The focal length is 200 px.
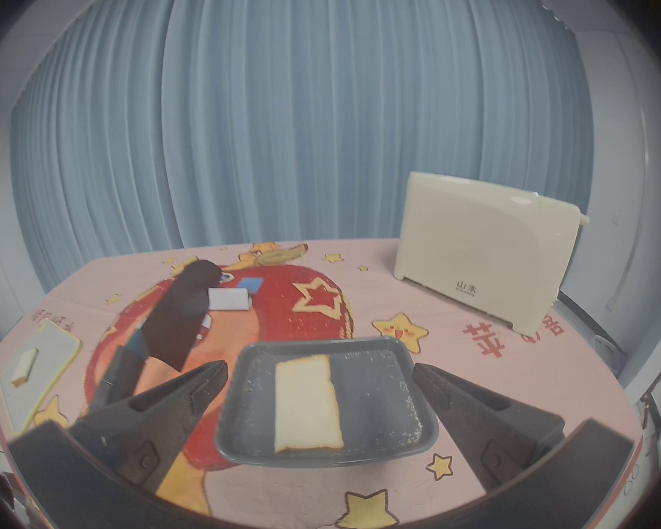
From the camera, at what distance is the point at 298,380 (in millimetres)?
140

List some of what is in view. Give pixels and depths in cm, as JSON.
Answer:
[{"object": "tray", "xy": [385, 401], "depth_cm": 13.1}]

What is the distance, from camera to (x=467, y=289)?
0.720 ft

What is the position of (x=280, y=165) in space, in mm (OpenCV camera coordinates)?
(-221, -441, 804)

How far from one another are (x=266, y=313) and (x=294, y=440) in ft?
0.505

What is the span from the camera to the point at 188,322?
0.176 meters

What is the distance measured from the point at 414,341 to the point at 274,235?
2.911 ft

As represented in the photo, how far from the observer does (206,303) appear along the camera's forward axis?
0.718 ft

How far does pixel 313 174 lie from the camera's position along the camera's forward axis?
0.830 meters

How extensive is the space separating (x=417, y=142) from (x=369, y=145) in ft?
0.763

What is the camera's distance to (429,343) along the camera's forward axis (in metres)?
0.186

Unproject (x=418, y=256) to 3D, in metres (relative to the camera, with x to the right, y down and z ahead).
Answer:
(0.123, -0.011, 0.262)

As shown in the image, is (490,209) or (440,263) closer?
(490,209)

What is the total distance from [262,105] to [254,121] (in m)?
0.078

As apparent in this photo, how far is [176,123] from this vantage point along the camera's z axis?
63.7cm

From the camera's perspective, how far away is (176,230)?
875mm

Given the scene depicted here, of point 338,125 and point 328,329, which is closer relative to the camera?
point 328,329

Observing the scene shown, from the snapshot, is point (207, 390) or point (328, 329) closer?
point (207, 390)
